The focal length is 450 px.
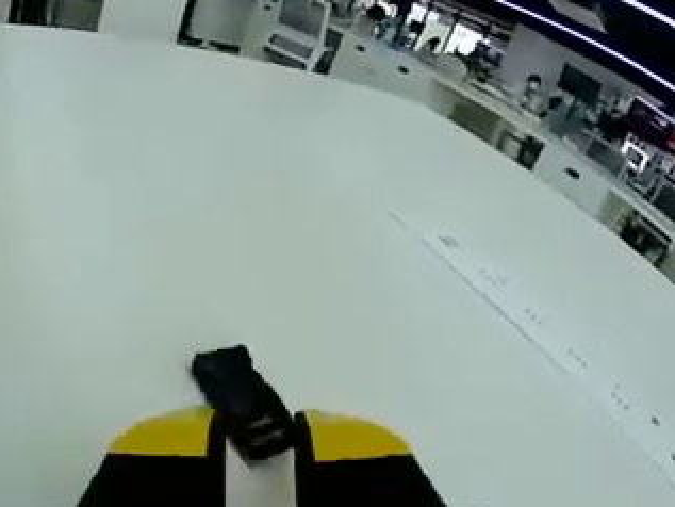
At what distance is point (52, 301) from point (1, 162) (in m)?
0.108

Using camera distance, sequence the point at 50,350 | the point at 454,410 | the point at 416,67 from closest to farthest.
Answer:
the point at 50,350, the point at 454,410, the point at 416,67

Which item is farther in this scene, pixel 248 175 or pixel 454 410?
pixel 248 175

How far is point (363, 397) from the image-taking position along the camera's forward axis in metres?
0.166

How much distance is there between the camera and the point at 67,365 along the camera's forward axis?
120 millimetres

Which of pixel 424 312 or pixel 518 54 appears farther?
pixel 518 54

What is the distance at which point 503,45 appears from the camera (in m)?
4.892

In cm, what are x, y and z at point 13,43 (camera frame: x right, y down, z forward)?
(-33.1, -21.7, 34.0)

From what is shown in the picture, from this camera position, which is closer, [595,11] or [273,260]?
[273,260]

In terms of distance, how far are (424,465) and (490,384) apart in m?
0.071

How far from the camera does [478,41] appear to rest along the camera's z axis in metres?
4.989

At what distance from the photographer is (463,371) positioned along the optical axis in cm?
20.4

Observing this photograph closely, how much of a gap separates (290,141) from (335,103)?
24.4 cm

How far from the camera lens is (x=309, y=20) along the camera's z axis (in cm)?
294.5

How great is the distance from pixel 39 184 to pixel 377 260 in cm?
18.9

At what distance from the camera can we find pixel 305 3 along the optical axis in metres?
2.932

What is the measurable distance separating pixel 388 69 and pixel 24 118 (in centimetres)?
280.9

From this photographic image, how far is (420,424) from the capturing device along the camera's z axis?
165 mm

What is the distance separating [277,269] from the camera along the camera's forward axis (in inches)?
8.36

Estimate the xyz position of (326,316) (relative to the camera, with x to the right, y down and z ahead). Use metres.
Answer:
(-0.004, 0.028, 0.198)

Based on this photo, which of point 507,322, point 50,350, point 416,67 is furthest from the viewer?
point 416,67

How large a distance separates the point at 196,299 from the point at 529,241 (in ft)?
1.166

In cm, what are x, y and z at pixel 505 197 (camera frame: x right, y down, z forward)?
(21.5, -6.7, 54.0)
